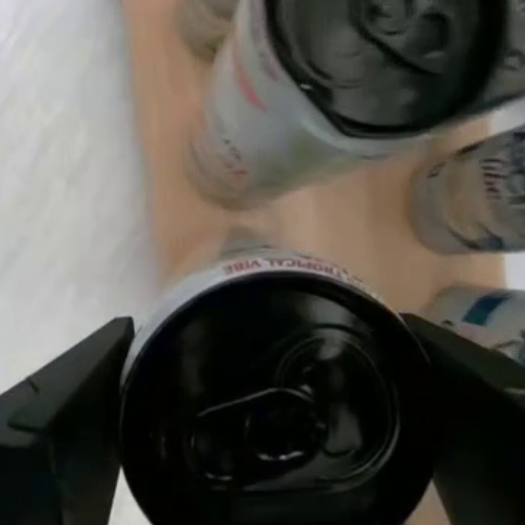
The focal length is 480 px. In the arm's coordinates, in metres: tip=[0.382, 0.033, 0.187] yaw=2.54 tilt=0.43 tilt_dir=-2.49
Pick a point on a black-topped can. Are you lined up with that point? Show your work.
Black-topped can: at (281, 407)
Where the gripper would land: (264, 345)
Gap right in the picture ≈ -0.004 m
Gap up in the picture ≈ -0.007 m
Picture right, in the arm's axes = (cos(yaw), sin(yaw)) = (cos(2.54), sin(2.54)) = (-0.824, 0.566)
Picture up, in the arm's axes = (-sin(yaw), cos(yaw)) = (-0.566, -0.824)
Move = gap right × picture right + gap up × picture up = -0.004 × (-0.824, 0.566) + (-0.007) × (-0.566, -0.824) = (0.007, 0.004) m
Target = tip + move = (0.382, 0.033) + (0.007, 0.004) = (0.389, 0.037) m
Distance to move = √(0.007² + 0.004²) = 0.008 m
Lined up (within 0.02 m)? 0.008 < 0.02, so yes
